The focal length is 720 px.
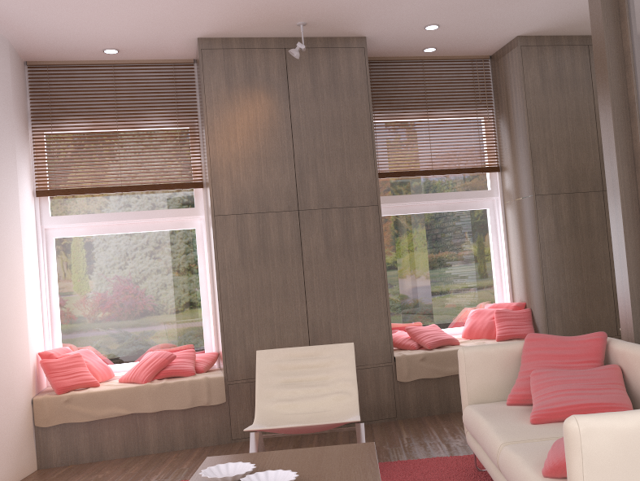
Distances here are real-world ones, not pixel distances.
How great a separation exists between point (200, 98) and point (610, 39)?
334cm

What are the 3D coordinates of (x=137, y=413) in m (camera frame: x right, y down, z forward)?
(-1.40, 1.33, 5.59)

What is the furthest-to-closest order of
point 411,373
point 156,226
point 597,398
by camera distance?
point 156,226 → point 411,373 → point 597,398

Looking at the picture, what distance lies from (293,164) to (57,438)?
2764mm

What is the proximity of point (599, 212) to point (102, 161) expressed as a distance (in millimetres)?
4436

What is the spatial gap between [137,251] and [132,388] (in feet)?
4.30

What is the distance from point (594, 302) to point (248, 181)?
326 centimetres

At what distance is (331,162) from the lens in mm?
6003

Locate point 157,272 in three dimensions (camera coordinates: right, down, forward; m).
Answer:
(-1.42, 0.28, 6.39)

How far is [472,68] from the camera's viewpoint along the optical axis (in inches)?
273

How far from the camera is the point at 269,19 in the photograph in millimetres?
5580

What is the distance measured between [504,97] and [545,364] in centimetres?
346

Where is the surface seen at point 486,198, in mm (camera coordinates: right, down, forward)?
(1622, -404, 6950)

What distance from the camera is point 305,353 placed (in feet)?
16.7

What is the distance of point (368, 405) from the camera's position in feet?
19.5

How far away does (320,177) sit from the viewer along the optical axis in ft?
19.6

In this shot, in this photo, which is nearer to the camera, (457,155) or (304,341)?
(304,341)

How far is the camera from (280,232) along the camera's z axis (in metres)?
5.89

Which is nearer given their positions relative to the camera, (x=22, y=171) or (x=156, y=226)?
(x=22, y=171)

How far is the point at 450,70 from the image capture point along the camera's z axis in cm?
689

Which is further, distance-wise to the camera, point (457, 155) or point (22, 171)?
point (457, 155)

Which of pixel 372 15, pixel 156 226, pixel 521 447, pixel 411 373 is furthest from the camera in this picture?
pixel 156 226

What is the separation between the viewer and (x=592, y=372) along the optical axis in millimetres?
3729
